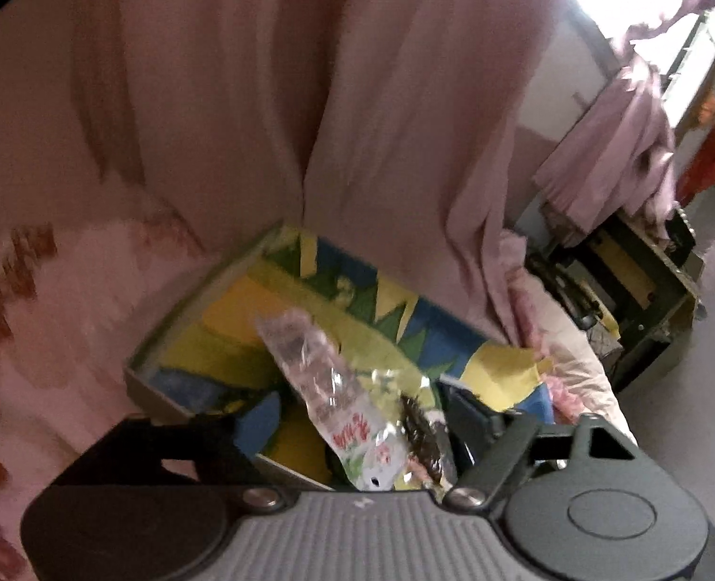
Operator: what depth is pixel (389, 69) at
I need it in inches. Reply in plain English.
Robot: Roughly 14.5 inches.
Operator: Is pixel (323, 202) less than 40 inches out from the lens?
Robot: Yes.
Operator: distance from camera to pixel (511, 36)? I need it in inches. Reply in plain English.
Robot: Maybe 12.6 inches.
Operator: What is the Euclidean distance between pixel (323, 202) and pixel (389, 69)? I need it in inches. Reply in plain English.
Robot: I'd say 7.9 inches.
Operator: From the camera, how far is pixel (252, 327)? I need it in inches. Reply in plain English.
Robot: Approximately 11.1 inches.
